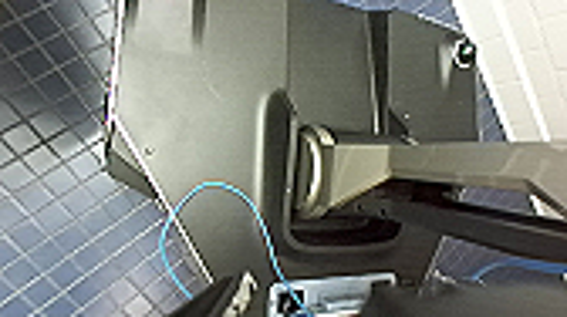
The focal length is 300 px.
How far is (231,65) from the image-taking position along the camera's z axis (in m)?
0.415

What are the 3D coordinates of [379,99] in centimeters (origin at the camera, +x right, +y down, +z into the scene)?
(17.8, -12.0, 53.7)

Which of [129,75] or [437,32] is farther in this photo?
[437,32]

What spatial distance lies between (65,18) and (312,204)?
619 mm

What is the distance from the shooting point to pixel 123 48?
0.366 metres

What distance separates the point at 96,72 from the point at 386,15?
1.897 ft

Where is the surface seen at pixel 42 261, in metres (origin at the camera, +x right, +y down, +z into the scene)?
(-0.471, 0.188, 0.596)

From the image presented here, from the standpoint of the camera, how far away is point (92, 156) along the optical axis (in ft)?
2.046

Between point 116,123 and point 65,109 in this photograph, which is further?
point 65,109

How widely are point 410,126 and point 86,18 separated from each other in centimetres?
66.7

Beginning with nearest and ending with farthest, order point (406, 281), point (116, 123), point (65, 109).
point (116, 123), point (406, 281), point (65, 109)

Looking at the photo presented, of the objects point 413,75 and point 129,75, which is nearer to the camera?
point 129,75

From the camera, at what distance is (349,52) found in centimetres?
54.0

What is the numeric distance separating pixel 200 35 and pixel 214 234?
10.39 inches

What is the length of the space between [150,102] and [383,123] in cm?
37.6

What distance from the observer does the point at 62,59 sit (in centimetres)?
59.8

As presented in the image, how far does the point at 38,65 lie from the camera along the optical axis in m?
0.585

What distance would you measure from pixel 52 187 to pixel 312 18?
596 mm

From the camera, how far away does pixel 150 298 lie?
2.206 ft

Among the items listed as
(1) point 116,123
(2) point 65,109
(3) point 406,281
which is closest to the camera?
(1) point 116,123

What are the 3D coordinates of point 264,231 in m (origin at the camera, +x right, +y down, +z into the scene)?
(-0.019, 0.084, 0.395)

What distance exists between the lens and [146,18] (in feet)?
1.241

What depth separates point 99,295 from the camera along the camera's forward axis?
634 millimetres
